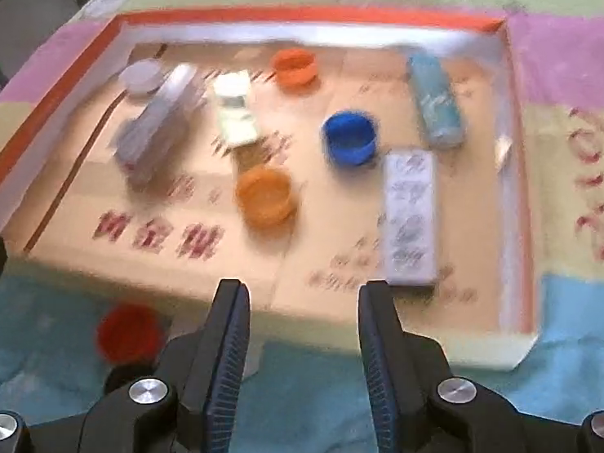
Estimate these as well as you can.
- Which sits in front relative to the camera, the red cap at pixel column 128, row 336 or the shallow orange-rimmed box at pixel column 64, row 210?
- The red cap.
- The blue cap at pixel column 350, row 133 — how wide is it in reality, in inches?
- Around 1.1 inches.
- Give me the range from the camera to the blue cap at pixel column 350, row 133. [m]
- Around 0.276 meters.
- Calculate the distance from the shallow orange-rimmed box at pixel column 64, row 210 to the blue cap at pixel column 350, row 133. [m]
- Around 0.173 meters.
